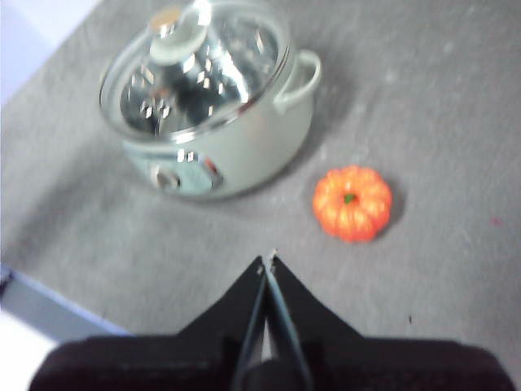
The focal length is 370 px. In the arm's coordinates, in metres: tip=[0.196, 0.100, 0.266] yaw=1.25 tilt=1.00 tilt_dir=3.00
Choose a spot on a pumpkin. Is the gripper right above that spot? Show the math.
Pumpkin: pixel (352, 203)
Where the gripper would land: (336, 378)
Offset right in the picture ≈ 0.035 m
Offset up in the picture ≈ 0.151 m
Picture right, in the arm's axes = (cos(yaw), sin(yaw)) = (cos(1.25), sin(1.25)) = (0.315, 0.949)
Picture up, in the arm's axes = (-sin(yaw), cos(yaw)) = (-0.949, 0.315)
Move = offset right * picture right + offset up * picture up = 0.035 * (0.315, 0.949) + 0.151 * (-0.949, 0.315) = (-0.132, 0.081) m
Goal = tip + move = (0.196, 0.100) + (-0.132, 0.081) = (0.064, 0.181) m
Length of the move = sqrt((-0.132)^2 + 0.081^2) = 0.155 m
Lined up (within 0.02 m)? 0.155 >= 0.02, so no
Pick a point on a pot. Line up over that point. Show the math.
Pot: pixel (245, 147)
Where the gripper would land: (336, 378)
Offset right in the picture ≈ -0.067 m
Offset up in the picture ≈ 0.211 m
Picture right, in the arm's axes = (cos(yaw), sin(yaw)) = (cos(1.25), sin(1.25)) = (0.315, 0.949)
Picture up, in the arm's axes = (-sin(yaw), cos(yaw)) = (-0.949, 0.315)
Move = offset right * picture right + offset up * picture up = -0.067 * (0.315, 0.949) + 0.211 * (-0.949, 0.315) = (-0.221, 0.003) m
Goal = tip + move = (0.196, 0.100) + (-0.221, 0.003) = (-0.025, 0.103) m
Length of the move = sqrt((-0.221)^2 + 0.003^2) = 0.221 m
Already lined up (within 0.02 m)? 0.221 >= 0.02, so no
